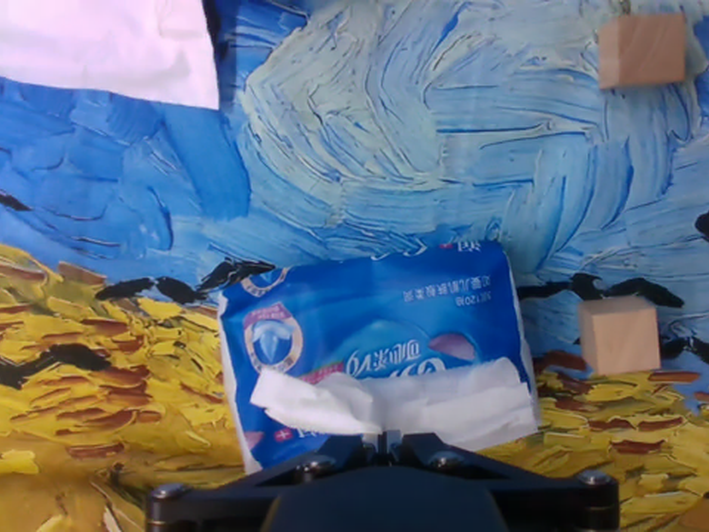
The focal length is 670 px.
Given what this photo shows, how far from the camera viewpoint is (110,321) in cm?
35.5

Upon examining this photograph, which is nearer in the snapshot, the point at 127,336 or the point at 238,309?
the point at 238,309

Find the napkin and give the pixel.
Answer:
[390, 402]

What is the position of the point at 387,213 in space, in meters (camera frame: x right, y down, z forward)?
(0.017, -0.027, 0.337)

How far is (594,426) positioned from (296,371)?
164mm

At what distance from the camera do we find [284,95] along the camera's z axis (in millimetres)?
328

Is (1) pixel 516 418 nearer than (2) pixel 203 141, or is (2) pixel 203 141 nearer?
(1) pixel 516 418

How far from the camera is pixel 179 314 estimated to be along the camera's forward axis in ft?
1.155

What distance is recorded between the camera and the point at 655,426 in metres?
0.346

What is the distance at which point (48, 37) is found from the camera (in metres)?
0.331

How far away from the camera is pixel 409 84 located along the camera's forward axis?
32.6 centimetres

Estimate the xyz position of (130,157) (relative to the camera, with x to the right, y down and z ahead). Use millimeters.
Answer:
(-111, -54, 339)

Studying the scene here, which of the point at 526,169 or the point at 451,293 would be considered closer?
the point at 451,293

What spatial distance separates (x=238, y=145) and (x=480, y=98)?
12.2 centimetres

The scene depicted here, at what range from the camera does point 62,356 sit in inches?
14.15

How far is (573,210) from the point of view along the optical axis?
328 millimetres

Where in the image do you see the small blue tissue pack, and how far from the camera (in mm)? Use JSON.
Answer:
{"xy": [377, 333], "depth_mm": 299}

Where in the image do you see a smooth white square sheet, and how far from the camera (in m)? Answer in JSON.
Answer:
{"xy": [80, 43], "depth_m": 0.330}

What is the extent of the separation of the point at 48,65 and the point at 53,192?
6.1 centimetres

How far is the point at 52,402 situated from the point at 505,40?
0.976 feet
